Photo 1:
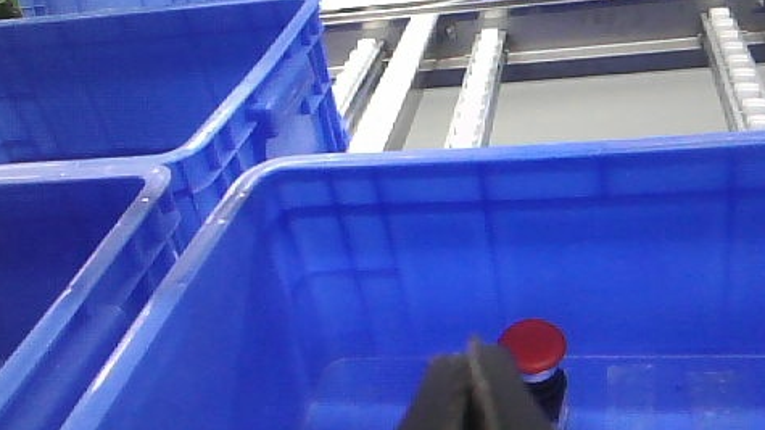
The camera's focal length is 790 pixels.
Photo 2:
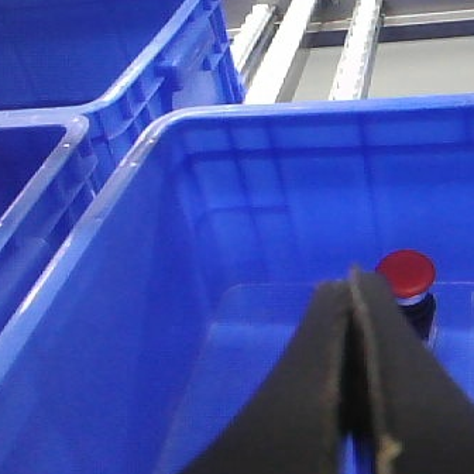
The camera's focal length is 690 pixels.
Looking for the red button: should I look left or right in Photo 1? right
